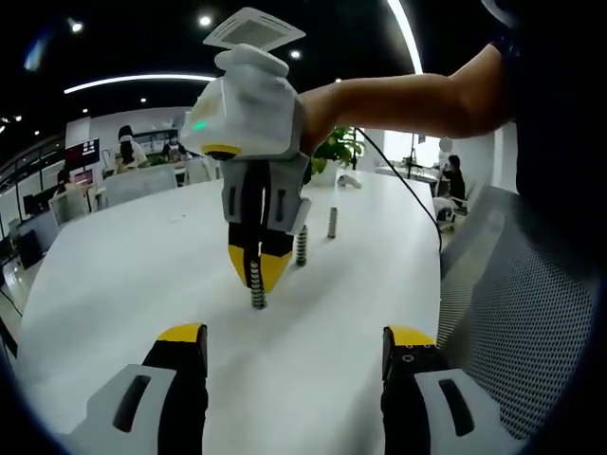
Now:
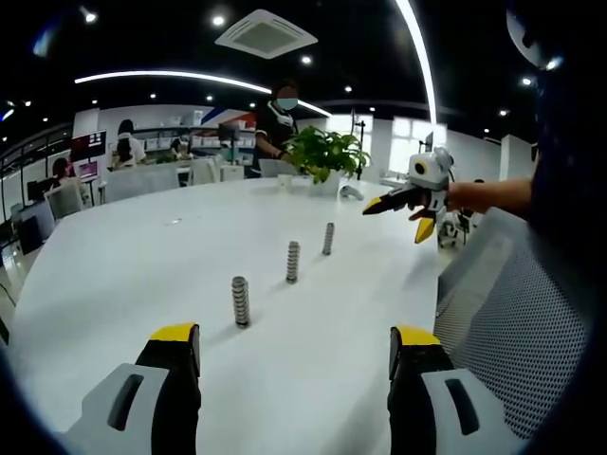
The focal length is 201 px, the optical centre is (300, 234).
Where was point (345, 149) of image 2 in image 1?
[340, 139]
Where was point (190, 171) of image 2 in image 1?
[185, 171]
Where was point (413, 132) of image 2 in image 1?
hidden
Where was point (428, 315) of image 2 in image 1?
[433, 289]
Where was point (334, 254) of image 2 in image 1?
[339, 237]
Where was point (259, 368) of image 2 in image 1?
[278, 345]
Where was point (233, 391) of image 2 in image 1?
[255, 371]
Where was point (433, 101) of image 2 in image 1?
hidden
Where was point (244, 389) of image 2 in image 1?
[265, 367]
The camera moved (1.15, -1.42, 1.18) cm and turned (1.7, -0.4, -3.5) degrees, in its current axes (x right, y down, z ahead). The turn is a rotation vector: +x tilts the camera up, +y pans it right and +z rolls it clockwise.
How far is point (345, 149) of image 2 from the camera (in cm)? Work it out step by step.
Match in image 1: (340, 139)
Lens distortion: too large to triangulate
Depth by eye ≈ 78.2 cm
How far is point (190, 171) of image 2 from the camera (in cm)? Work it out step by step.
Match in image 1: (185, 171)
Lens distortion: too large to triangulate
Depth by eye ≈ 232.0 cm
